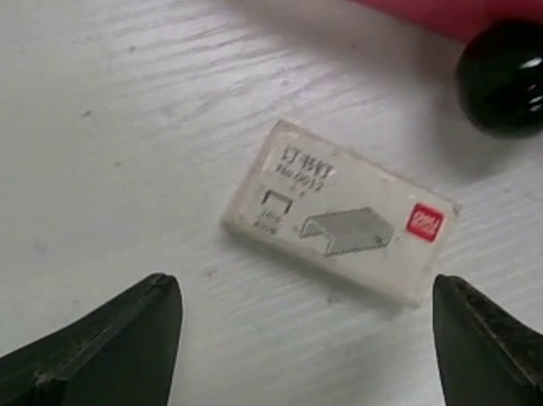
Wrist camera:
Would a person carrying the black round knob over to the small white staple box at (313, 199) have to move it toward the right or the left side of the photo? left
I need to know whether the small white staple box at (313, 199) is too wide for fingers that open to 2 centimetres. Is it? Answer yes or no. yes
Toward the black round knob in the image: is the small white staple box at (313, 199) moved up or down? up
